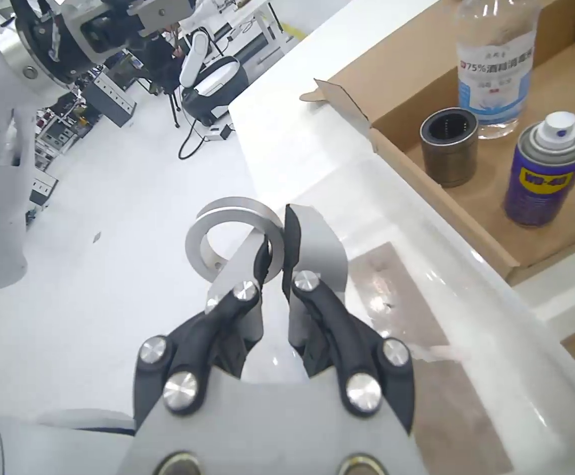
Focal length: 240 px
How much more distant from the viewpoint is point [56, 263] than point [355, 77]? The depth gap between point [355, 77] and the farther point [56, 263] is 241.0 cm.
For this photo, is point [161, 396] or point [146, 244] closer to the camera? Between point [161, 396] and point [146, 244], the one more in the foreground is point [161, 396].
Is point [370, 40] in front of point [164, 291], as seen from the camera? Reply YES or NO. YES.
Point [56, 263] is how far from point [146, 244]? Taking depth into account, point [146, 244] and point [56, 263] are 195.4 cm apart.
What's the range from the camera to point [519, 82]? Point [519, 82] has a depth from the camera of 21.0 cm.
